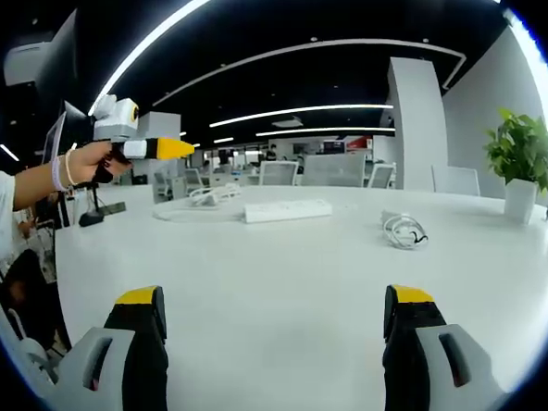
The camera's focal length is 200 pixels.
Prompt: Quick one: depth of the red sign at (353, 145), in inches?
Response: 173.7 inches

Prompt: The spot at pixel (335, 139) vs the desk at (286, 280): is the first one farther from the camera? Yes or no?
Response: Yes

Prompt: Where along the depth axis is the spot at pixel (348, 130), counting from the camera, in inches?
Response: 172.8 inches

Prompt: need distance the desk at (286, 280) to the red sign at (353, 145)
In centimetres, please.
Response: 490.4 centimetres

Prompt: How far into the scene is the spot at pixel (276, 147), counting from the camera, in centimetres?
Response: 484.8 centimetres

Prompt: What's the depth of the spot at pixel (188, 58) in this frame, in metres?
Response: 2.233 metres

